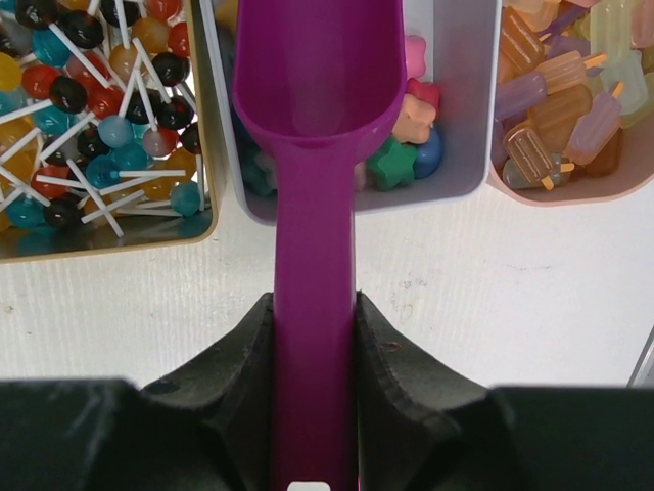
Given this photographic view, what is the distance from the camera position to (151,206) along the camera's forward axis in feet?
0.665

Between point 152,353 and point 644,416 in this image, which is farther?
point 152,353

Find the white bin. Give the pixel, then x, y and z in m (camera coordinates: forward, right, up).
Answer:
(482, 124), at (0.165, 0.058, 0.045)

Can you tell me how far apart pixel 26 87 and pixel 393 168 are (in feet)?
0.502

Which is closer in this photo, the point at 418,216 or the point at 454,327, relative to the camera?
the point at 418,216

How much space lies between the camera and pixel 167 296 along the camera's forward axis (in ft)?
0.760

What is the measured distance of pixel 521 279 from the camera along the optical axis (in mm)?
266

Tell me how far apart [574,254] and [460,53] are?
0.156 meters

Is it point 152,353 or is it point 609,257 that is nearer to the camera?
point 152,353

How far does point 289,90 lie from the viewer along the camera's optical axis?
14.8 centimetres

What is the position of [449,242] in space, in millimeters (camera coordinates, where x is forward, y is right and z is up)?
(249, 68, 1)

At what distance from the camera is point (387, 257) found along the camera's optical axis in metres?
0.245

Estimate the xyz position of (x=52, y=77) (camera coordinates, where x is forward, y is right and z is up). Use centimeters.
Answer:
(17.5, -11.1, 6.8)

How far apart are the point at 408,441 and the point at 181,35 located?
178 millimetres

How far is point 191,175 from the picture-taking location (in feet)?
0.651

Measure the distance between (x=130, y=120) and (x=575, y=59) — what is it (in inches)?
7.58

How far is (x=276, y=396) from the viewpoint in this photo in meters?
0.114

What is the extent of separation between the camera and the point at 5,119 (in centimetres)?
17.2

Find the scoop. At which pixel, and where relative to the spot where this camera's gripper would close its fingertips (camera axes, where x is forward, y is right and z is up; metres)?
(316, 205), offset (-0.027, 0.001, 0.030)
